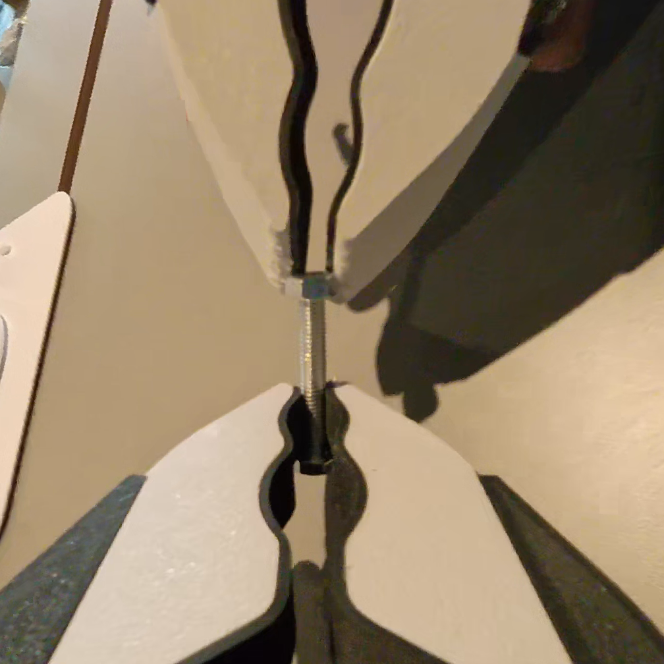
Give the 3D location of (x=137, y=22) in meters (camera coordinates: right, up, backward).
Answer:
(-0.121, 0.182, -0.366)

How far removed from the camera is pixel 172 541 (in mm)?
77

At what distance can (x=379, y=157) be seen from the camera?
4.00 inches

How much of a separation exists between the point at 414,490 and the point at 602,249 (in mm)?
78

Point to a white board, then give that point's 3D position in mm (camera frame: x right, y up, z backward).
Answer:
(10,351), at (-196, -15, -318)

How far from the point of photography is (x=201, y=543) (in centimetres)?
7.7

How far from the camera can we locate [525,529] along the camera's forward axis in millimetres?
83

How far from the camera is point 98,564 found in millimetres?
71

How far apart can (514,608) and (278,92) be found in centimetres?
9.1

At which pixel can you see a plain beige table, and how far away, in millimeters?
[639,488], 106 millimeters

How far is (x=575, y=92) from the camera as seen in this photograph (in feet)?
0.51

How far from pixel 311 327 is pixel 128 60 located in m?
0.31

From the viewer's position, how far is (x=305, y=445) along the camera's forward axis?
0.12 metres

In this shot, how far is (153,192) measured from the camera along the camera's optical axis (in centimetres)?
27.8

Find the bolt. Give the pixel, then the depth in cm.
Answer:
(312, 351), 11.7 cm

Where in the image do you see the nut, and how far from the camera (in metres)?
(315, 288), 0.115 metres

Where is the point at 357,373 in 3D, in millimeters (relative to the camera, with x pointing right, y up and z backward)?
(7, -14, -160)
